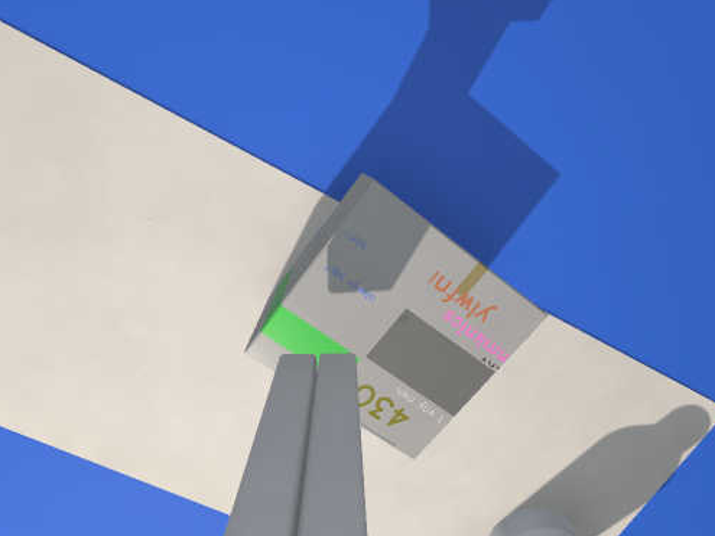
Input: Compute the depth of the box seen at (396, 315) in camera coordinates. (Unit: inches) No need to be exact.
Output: 6 inches.
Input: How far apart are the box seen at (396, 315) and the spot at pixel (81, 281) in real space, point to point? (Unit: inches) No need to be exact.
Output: 7 inches.
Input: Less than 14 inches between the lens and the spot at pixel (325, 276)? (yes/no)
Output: Yes.
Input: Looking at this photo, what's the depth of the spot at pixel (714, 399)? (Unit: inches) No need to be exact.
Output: 11 inches.
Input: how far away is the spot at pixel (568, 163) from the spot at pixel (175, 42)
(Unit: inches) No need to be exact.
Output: 9 inches.
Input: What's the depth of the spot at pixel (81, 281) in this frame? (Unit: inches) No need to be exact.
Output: 8 inches.
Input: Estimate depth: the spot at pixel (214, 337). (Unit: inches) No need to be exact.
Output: 9 inches.
